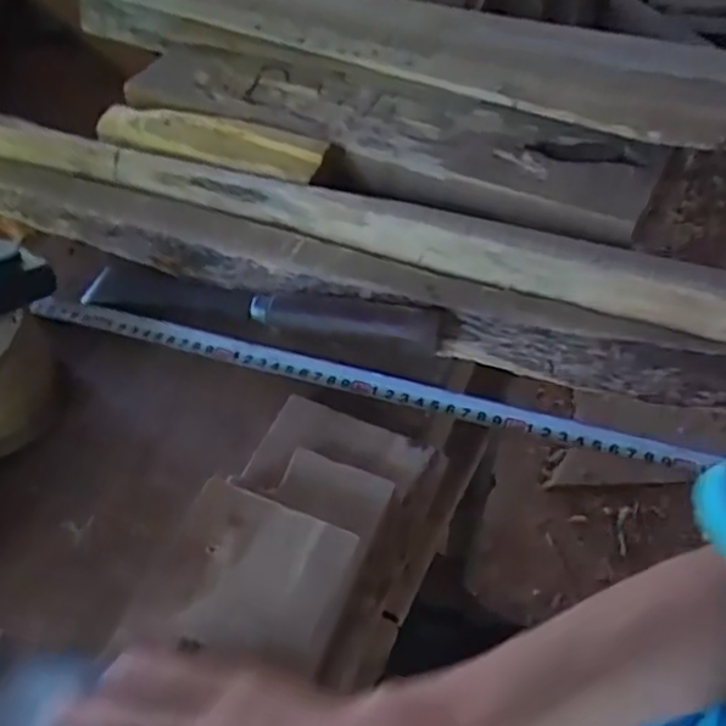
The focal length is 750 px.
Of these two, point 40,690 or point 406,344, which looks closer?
point 40,690

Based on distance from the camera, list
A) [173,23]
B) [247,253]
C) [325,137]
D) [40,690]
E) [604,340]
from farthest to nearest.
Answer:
[173,23] → [325,137] → [247,253] → [604,340] → [40,690]

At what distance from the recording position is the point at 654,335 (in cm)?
47.7

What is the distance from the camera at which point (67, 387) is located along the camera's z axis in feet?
1.61

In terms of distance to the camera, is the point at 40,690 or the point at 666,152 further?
the point at 666,152

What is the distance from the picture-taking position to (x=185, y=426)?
1.537 feet

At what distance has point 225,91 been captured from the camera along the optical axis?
0.66 m

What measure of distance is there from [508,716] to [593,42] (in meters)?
0.58

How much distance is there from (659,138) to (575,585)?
0.83 metres

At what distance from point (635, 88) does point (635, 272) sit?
0.20 metres

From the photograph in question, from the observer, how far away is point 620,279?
0.48 m

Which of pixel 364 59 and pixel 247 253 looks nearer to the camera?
pixel 247 253

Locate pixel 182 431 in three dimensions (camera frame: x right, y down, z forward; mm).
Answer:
(-114, 43, 466)

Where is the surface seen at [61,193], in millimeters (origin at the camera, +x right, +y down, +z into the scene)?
(-243, -137, 591)

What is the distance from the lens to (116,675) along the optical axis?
32.2 cm

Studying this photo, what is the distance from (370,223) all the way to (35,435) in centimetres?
26.9

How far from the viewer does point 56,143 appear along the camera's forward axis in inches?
23.75

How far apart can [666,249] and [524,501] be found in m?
0.81

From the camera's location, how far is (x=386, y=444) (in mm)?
448

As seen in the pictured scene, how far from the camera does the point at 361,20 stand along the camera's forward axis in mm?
664

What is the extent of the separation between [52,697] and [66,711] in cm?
1.1

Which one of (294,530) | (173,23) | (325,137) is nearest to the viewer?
(294,530)

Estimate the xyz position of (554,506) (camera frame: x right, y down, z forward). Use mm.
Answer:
(307, 230, 1223)
